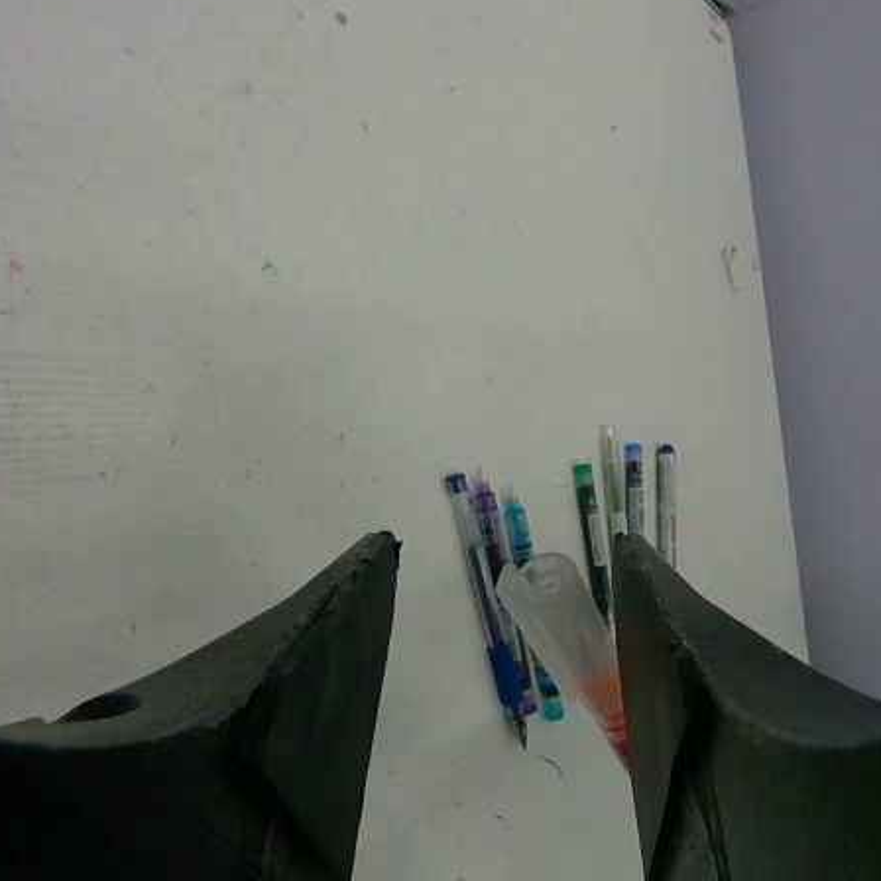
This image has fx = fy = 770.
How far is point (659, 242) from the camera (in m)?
0.576
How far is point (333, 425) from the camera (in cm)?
30.1
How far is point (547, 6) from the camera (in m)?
0.476
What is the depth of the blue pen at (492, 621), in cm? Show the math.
True size: about 13.9 cm
Endpoints: (455, 472), (523, 745)
Size in pixels = sqrt((523 - 455)^2 + (745 - 472)^2) = 281 px
Depth = focal length * true size / size in pixels = 770 * 13.9 / 281 = 38.1 cm
